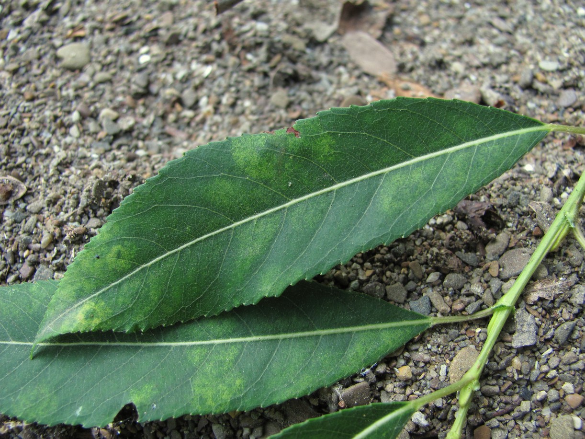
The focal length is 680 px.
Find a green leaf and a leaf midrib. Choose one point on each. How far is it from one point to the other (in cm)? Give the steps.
Green leaf: pixel (282, 211), depth ≈ 13.3 cm
Leaf midrib: pixel (295, 201), depth ≈ 13.3 cm
Gap across the image ≈ 0.3 cm
Depth gap = 13.3 − 13.3 = 0.0 cm
Straight-line distance = √(gap across the image² + depth gap²) = √(0.3² + 0.0²) = 0.3 cm
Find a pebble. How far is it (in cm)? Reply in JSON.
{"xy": [524, 329], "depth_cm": 13.6}
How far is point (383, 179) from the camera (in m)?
0.135
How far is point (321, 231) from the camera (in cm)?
13.2
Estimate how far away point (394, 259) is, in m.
0.149
